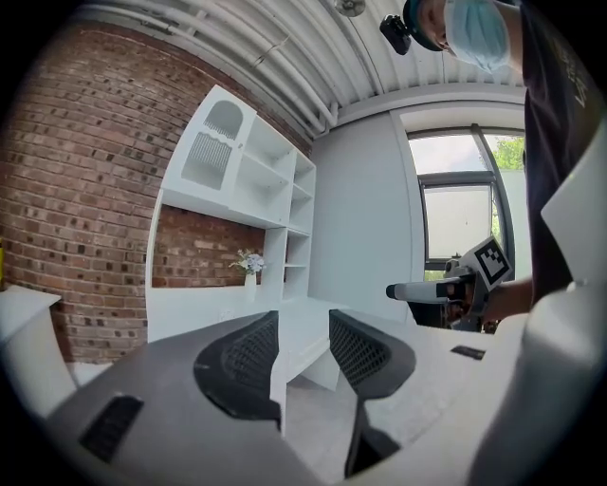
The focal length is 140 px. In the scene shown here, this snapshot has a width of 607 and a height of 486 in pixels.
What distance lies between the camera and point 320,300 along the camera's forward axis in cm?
107.0

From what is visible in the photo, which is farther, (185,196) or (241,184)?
(241,184)

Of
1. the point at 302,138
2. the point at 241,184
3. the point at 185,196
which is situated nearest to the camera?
the point at 185,196

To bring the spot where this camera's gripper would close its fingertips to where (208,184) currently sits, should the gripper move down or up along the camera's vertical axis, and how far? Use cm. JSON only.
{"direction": "up", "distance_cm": 30.5}

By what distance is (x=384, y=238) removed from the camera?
3.630 feet

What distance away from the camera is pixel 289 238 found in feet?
4.24

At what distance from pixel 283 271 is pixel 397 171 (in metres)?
1.31

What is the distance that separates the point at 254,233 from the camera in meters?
1.10

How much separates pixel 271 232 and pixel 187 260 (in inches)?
23.14

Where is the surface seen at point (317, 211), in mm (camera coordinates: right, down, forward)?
(134, -341, 1537)

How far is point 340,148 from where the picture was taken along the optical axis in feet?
4.86

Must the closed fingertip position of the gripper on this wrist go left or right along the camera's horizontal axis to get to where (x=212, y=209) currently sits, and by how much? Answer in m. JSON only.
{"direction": "left", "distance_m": 0.475}

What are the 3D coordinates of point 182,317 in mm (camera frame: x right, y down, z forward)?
(-546, 336, 481)

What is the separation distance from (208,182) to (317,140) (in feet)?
5.78

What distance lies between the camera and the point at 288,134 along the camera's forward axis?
1421 mm

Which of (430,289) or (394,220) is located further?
(394,220)

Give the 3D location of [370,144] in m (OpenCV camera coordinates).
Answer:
(0.695, -1.041, 1.276)

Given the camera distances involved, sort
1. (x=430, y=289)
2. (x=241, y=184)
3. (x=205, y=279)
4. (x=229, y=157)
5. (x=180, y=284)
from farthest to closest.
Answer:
(x=241, y=184)
(x=205, y=279)
(x=180, y=284)
(x=229, y=157)
(x=430, y=289)

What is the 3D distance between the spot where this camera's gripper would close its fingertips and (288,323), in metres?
0.63

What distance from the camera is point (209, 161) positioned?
20.61 inches

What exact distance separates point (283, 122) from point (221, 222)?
52.69 inches

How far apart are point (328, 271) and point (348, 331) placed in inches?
51.69

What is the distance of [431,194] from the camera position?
1.14 meters

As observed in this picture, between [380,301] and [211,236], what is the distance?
1.34 metres

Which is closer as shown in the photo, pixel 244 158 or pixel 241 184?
pixel 244 158

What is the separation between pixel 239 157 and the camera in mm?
637

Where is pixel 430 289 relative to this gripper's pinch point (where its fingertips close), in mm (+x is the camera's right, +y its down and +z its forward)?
(160, 9, 42)
